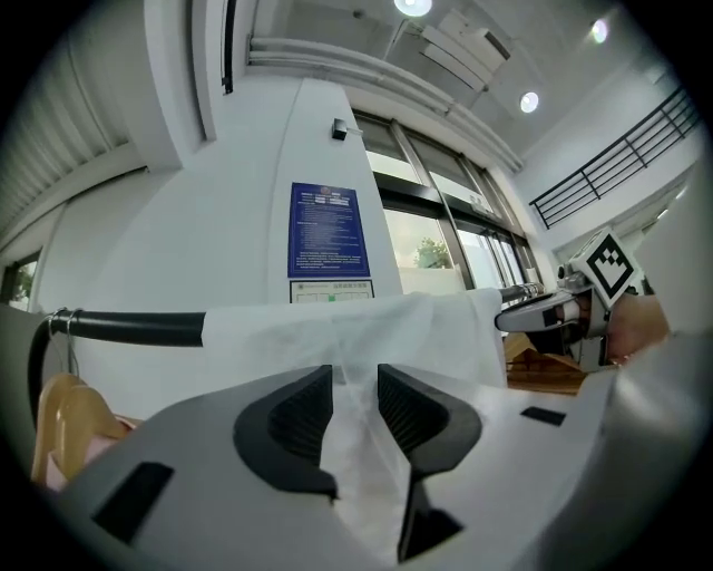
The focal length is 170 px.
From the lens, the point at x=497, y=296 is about 197 millimetres away.
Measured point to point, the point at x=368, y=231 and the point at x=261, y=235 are 427 millimetres apart.
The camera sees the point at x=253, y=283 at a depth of 495 millimetres.
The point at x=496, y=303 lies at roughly 187 millimetres from the camera.
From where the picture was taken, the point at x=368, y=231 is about 705 millimetres away.
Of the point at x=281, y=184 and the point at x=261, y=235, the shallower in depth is the point at x=261, y=235.
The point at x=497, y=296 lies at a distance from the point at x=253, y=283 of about 610 millimetres.
